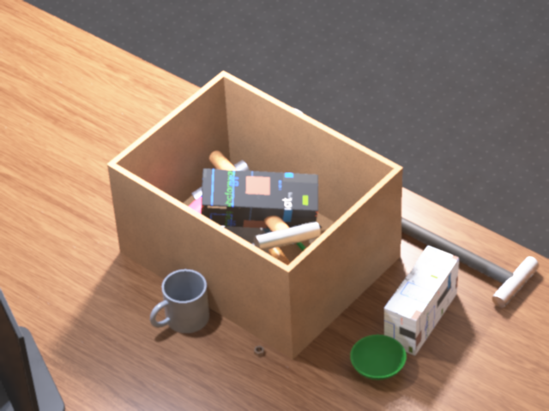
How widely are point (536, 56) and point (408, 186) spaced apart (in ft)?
2.003

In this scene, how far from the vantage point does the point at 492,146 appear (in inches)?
184.74

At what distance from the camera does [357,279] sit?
10.154ft

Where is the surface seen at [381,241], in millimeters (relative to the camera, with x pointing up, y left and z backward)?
(-63, -183, -3102)

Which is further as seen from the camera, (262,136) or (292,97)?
(292,97)

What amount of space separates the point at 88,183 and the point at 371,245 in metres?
0.587

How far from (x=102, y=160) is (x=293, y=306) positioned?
61.8cm

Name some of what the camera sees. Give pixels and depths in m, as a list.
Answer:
- mug [183,302]: 3.031 m
- box [258,198]: 3.031 m

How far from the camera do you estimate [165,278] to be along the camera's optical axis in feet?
10.072

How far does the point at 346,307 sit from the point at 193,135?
41.9cm

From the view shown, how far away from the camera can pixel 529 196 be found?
4.562 m

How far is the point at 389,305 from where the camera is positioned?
2.993 m

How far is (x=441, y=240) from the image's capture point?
3182 millimetres

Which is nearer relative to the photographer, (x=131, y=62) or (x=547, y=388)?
(x=547, y=388)

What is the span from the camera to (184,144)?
10.547ft

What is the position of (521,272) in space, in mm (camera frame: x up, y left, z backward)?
(-116, -427, -3120)

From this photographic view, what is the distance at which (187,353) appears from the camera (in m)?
3.057

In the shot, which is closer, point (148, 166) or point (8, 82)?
point (148, 166)
